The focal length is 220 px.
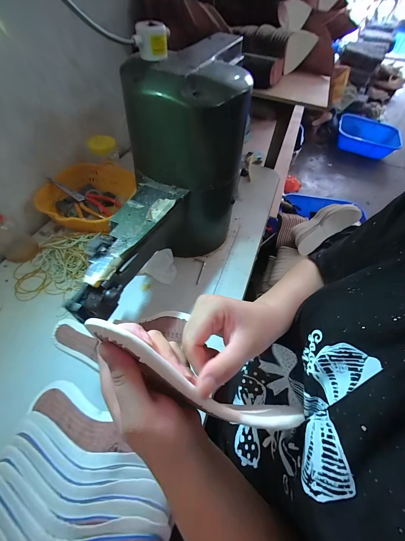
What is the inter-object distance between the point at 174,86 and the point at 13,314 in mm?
477

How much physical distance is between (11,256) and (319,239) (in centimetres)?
99.5

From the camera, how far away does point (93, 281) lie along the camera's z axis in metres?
0.27

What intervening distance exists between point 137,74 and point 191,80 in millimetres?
78

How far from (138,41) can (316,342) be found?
1.430ft

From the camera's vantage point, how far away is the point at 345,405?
0.546 feet

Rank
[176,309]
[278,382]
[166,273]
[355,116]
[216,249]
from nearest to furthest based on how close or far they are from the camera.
[278,382]
[176,309]
[166,273]
[216,249]
[355,116]

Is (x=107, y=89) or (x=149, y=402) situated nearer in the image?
(x=149, y=402)

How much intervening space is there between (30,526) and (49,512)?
19mm

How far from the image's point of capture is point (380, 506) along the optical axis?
0.446ft

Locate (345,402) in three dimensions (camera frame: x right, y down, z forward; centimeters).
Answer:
(10.9, 10.1, 16.8)

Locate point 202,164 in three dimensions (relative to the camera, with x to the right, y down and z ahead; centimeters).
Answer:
(-0.1, -18.9, 39.7)

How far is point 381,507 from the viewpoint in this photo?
0.445 ft

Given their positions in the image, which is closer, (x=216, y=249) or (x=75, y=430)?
(x=75, y=430)

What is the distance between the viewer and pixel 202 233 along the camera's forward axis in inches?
20.10

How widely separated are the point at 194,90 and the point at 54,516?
1.754 feet

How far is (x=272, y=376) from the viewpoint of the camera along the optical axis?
286 mm

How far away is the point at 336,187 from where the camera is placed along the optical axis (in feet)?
6.07

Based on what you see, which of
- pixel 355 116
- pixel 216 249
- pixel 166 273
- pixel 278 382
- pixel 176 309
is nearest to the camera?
pixel 278 382

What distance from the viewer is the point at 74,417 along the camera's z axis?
0.32 m

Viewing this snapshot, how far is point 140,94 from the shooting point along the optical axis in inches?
11.78

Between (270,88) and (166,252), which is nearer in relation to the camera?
(166,252)

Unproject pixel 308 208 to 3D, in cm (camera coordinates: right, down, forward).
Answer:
(75.2, -43.8, 157.0)
